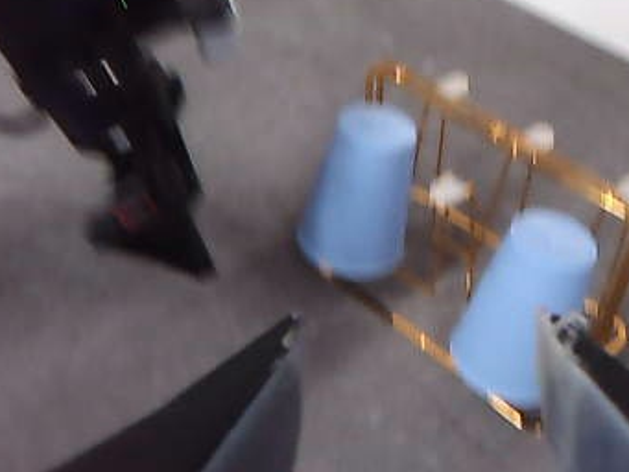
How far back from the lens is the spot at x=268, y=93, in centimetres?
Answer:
82.8
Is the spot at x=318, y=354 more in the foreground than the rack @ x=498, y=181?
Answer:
Yes.
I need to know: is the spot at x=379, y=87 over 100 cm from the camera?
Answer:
No.
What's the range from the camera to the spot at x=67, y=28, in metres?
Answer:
0.419
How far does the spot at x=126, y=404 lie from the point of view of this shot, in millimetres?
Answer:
584
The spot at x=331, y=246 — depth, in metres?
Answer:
0.588
